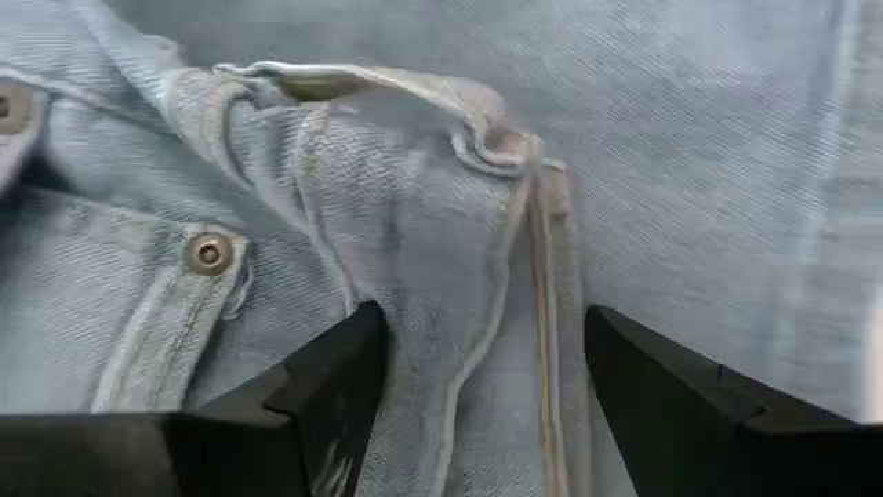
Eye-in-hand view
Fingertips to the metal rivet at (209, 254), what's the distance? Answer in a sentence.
The fingertips are 7 cm from the metal rivet at (209, 254).

